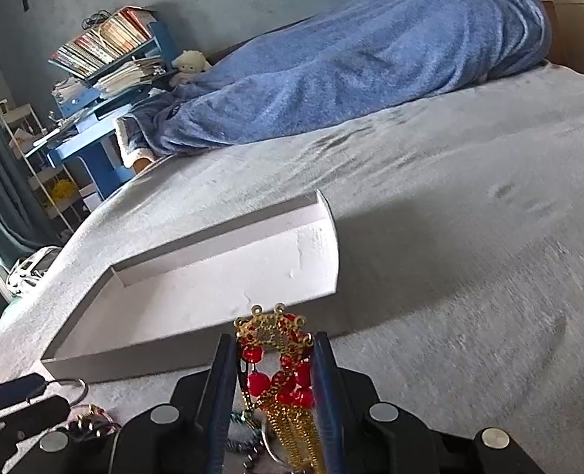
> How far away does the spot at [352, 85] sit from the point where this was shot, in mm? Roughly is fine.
928 mm, roughly.
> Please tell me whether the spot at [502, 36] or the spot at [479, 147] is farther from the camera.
The spot at [502, 36].
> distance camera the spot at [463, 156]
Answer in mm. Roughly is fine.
Estimated at 443 mm.
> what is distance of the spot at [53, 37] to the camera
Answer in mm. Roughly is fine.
It's roughly 1661 mm from the lens.
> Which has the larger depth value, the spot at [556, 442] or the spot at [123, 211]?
The spot at [123, 211] is farther.
